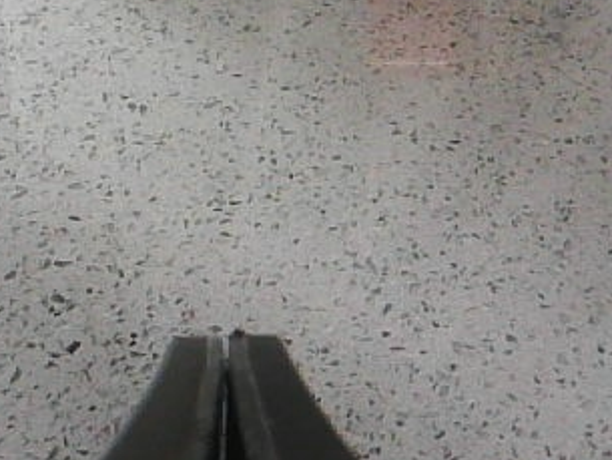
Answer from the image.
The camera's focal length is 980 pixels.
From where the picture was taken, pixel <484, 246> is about 255mm away.
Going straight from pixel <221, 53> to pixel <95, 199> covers 66mm.
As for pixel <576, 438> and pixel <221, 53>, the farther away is pixel <221, 53>.
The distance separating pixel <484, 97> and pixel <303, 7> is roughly 62mm.
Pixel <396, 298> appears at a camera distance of 241mm.
